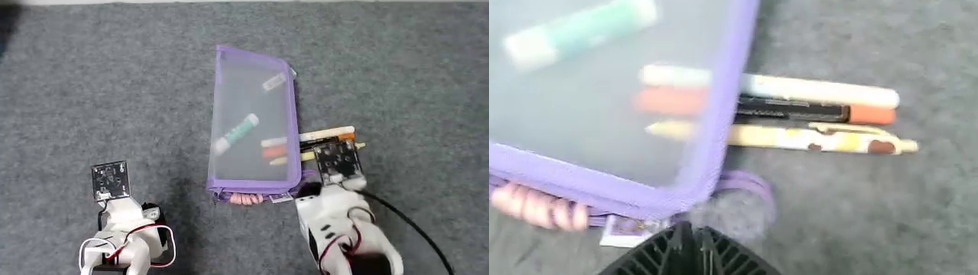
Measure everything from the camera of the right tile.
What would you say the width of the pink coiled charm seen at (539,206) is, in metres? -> 0.016 metres, roughly.
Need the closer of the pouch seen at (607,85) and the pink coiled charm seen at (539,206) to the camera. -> That would be the pink coiled charm.
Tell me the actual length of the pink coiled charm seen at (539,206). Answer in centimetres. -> Maybe 4.9 centimetres.
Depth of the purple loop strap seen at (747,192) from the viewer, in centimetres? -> About 21.8 centimetres.
